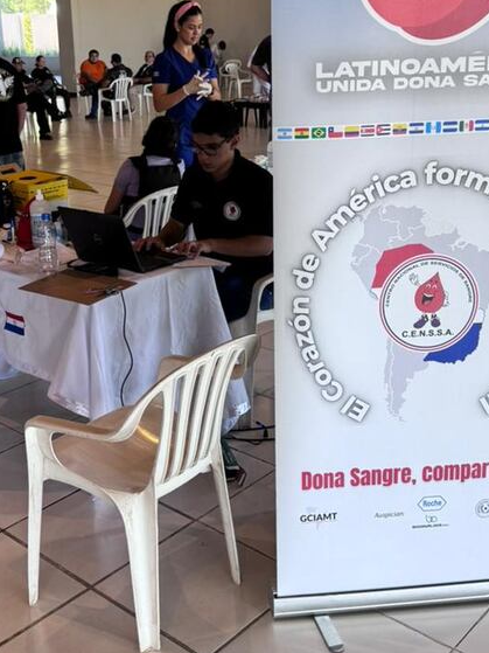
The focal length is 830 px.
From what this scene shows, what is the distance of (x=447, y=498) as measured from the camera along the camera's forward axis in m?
2.12

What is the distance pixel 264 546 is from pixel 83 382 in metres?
0.71

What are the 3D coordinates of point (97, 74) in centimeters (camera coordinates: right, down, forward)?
(-239, -410, 1306)

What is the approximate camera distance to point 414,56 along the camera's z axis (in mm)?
1777

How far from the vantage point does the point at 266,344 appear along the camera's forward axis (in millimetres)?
4196

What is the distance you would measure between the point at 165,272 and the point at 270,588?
996 mm

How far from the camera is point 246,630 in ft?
7.00

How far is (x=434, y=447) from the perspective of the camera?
207 cm

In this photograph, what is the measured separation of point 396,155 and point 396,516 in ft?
2.93

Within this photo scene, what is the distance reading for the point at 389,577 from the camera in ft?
7.15

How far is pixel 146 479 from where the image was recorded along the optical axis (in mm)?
2056

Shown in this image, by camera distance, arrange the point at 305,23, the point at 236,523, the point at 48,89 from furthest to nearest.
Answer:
the point at 48,89 → the point at 236,523 → the point at 305,23

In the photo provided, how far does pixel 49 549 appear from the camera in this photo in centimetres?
244

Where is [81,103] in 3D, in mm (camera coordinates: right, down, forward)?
(-2916, -3979, 14365)

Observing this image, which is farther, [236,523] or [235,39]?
[235,39]

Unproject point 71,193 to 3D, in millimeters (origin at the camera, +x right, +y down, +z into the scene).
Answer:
(-1535, -1182, 7210)

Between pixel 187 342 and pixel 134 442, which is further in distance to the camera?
pixel 187 342

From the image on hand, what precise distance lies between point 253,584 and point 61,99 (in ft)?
47.4

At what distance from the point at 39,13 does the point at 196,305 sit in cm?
2025

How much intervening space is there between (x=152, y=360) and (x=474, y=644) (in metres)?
1.20

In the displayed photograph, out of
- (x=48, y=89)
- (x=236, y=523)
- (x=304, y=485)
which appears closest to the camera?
(x=304, y=485)

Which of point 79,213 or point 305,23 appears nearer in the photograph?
point 305,23

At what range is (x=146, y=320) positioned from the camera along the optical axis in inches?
102
